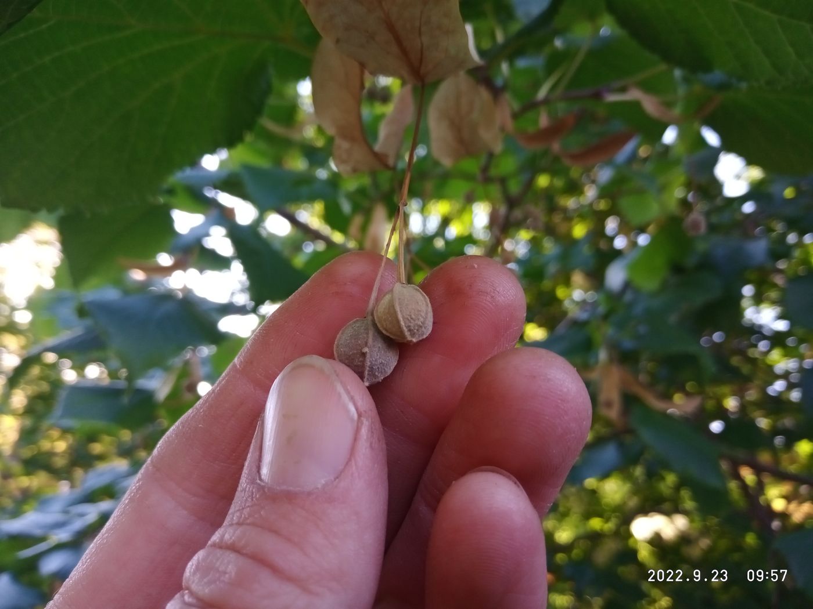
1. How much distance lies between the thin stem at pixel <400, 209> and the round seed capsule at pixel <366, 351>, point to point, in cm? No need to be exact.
roughly 2 cm
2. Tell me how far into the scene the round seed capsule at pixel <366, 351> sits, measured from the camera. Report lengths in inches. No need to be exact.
roughly 4 in
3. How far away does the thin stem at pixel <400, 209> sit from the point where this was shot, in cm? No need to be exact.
roughly 9 cm
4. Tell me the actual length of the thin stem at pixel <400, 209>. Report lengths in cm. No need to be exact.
roughly 3 cm
